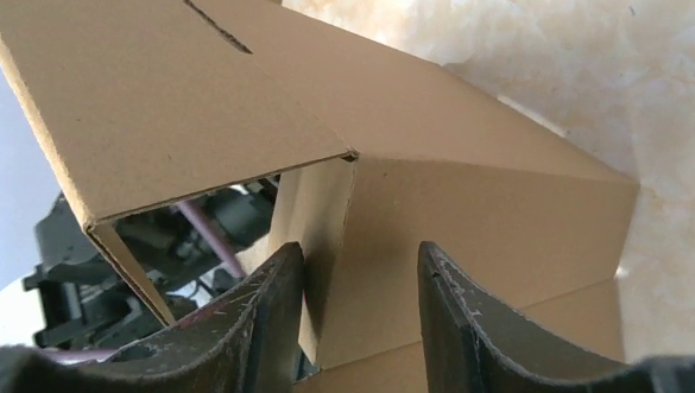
3D distance between the spot at pixel (14, 45) and the upright side wall at (328, 228): 9.6 cm
3D distance between the spot at pixel (694, 65) and the spot at pixel (225, 40): 27.1 cm
3D distance between the spot at pixel (511, 151) and the spot at pixel (670, 289): 17.3 cm
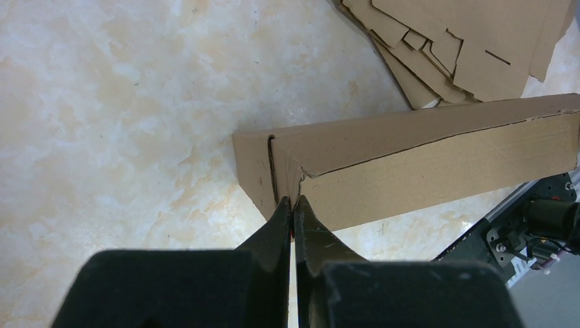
3D distance between the spot at pixel (412, 85) and the box at (410, 164): 26.0 cm
3D distance between the spot at pixel (439, 162) and the spot at pixel (281, 16): 25.7 cm
3D distance between the spot at pixel (305, 168) and the spot at pixel (563, 179): 56.4 cm
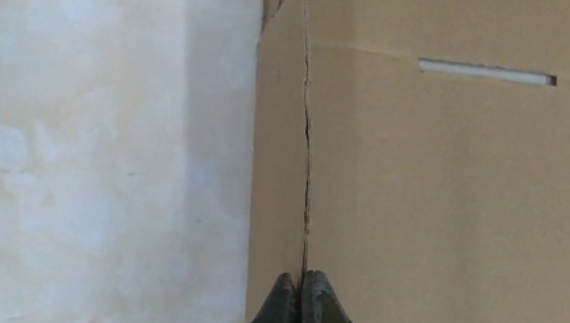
3D distance between the box at (493, 223) and the spot at pixel (164, 266): 12.4 cm
3D distance between the spot at pixel (33, 225) and the spot at pixel (553, 221): 19.4 cm
3D distance between the spot at pixel (506, 205) and the spot at pixel (201, 177): 11.7 cm
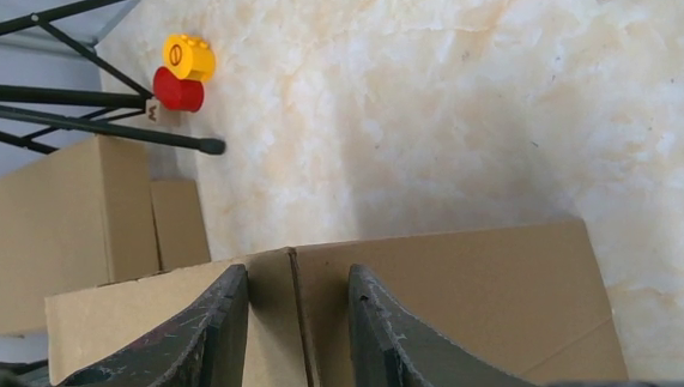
3D distance between the spot at pixel (580, 67) and the box at (476, 284): 20.2 cm
3D distance between the spot at pixel (76, 357) and the spot at pixel (604, 199): 30.9 cm
3D distance between the spot at pixel (479, 369) and the spot at pixel (603, 342): 25.6 cm
